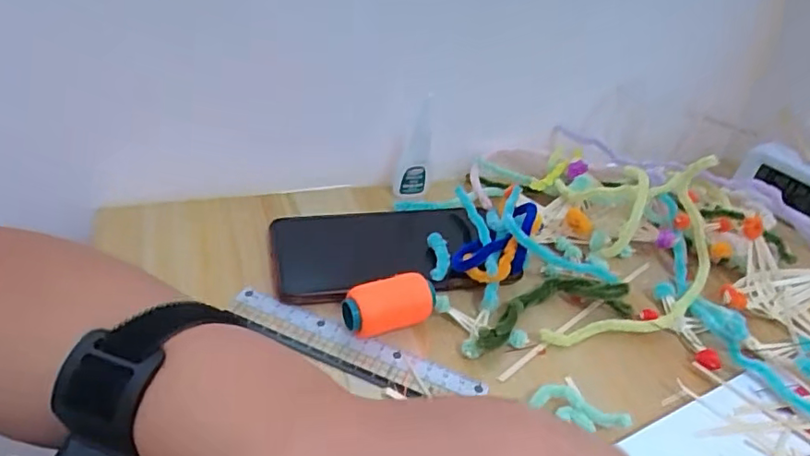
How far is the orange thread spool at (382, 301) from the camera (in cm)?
33.3
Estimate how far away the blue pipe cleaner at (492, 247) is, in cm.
37.7
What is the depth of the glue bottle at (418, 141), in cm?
43.2
